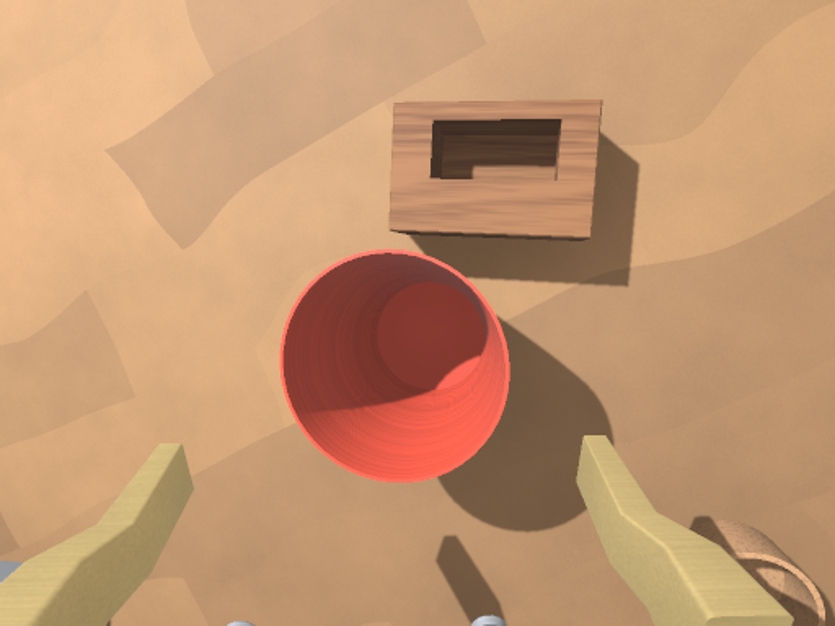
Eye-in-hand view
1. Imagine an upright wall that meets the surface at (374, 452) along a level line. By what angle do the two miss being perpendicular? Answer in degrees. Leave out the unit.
81
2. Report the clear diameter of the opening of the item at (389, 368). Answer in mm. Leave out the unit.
66
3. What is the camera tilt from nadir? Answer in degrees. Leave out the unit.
13
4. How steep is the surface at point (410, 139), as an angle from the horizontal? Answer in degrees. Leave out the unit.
0
